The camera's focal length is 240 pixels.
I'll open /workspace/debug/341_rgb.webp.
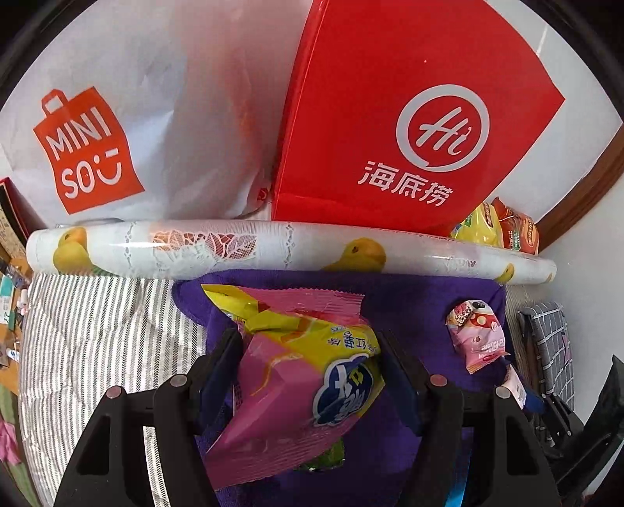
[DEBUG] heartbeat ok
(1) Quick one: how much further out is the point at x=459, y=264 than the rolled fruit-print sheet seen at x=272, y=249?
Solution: 0.049 meters more distance.
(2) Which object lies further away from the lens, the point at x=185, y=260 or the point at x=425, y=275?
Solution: I think the point at x=425, y=275.
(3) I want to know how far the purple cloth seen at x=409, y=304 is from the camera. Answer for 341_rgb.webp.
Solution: Estimated at 0.219 meters.
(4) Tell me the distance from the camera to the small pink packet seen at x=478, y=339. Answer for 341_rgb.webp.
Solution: Close to 0.183 meters.
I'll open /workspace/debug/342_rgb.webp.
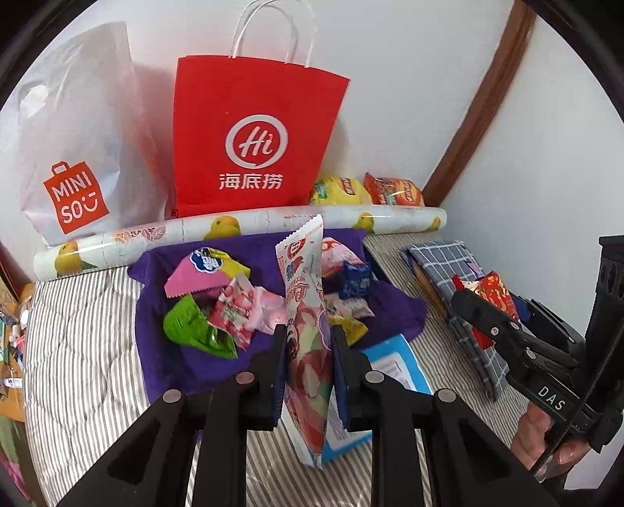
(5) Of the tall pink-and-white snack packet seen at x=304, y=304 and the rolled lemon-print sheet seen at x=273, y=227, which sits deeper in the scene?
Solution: The rolled lemon-print sheet is the farther one.
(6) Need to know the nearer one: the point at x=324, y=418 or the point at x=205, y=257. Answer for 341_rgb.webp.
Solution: It's the point at x=324, y=418.
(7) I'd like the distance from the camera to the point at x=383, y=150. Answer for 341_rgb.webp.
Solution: 0.159 meters, roughly.
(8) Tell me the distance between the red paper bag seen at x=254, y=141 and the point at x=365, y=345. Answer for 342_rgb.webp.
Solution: About 0.309 meters.
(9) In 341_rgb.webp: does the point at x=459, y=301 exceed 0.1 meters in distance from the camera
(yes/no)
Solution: Yes.
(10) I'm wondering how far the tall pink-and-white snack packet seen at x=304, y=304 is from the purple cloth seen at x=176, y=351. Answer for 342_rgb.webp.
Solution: approx 0.196 meters
